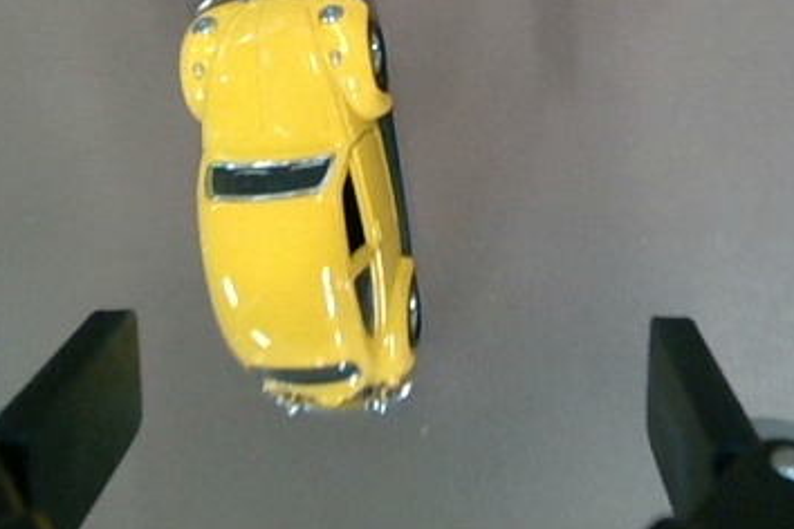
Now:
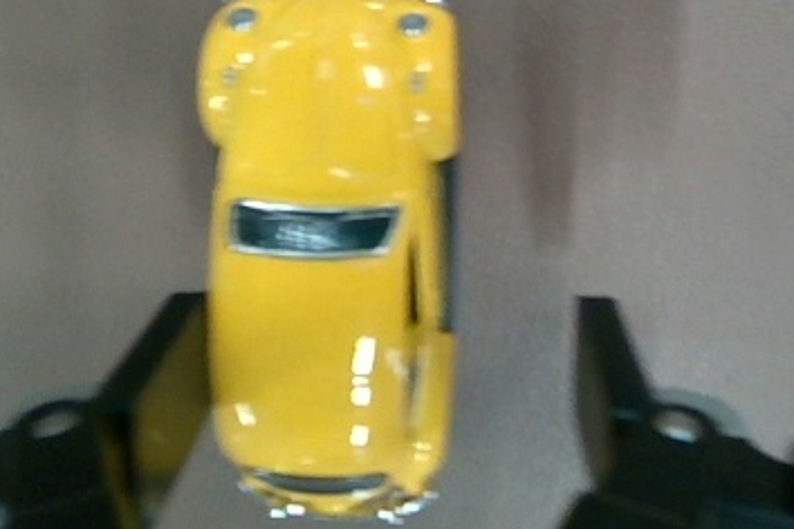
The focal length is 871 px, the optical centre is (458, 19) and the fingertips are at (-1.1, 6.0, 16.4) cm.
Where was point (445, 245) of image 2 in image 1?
[390, 187]
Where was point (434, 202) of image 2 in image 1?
[369, 149]
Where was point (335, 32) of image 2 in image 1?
[271, 27]
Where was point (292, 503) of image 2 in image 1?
[302, 400]
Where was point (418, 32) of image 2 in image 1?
[334, 19]
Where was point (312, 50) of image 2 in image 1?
[256, 43]
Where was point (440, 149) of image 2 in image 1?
[366, 108]
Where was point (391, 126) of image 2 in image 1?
[320, 95]
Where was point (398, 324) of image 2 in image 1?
[340, 246]
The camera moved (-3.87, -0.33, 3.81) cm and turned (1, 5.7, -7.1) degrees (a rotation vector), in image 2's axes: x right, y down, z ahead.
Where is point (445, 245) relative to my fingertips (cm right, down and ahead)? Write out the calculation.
Same point in image 1: (390, 187)
Lens distortion: small
Corrected for the turn = (390, 187) rotated by (-1, -5.7, 7.1) degrees = (280, 190)
Shift in x = 280 - 445 = -165 px
Pixels from centre = 280 - 458 = -178 px
Depth = (focal length · move right - pixels from centre · move ahead) / shift = (871 · (-3.87) - (-178) · 3.81) / (-165) = (-3370.77 - (-678.18)) / (-165) = -2692.59 / (-165) = 16.3 cm
Right of the camera = (x - centre x) · depth / focal length = (445 - 458) · 16.3 / 871 = -0.2 cm
Down from the camera = (y - centre y) · depth / focal length = (245 - 19) · 16.3 / 871 = 4.2 cm
Offset = (right, down, depth) - fingertips = (-0.2, 4.2, 16.3) - (-1.1, 6.0, 16.4) = (0.9, -1.8, -0.1) cm
Is that point where the fingertips would close? maybe
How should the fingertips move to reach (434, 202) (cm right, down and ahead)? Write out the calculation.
Same point in image 1: (369, 149)
Lens distortion: small
Corrected for the turn = (369, 149) rotated by (-1, -5.7, 7.1) degrees = (263, 149)
Shift in x = 263 - 434 = -171 px
Pixels from centre = 263 - 458 = -195 px
Depth = (focal length · move right - pixels from centre · move ahead) / shift = (871 · (-3.87) - (-195) · 3.81) / (-171) = (-3370.77 - (-742.95)) / (-171) = -2627.82 / (-171) = 15.4 cm
Right of the camera = (x - centre x) · depth / focal length = (434 - 458) · 15.4 / 871 = -0.4 cm
Down from the camera = (y - centre y) · depth / focal length = (202 - 19) · 15.4 / 871 = 3.2 cm
Offset = (right, down, depth) - fingertips = (-0.4, 3.2, 15.4) - (-1.1, 6.0, 16.4) = (0.7, -2.8, -1.0) cm
Is that point where the fingertips would close? no
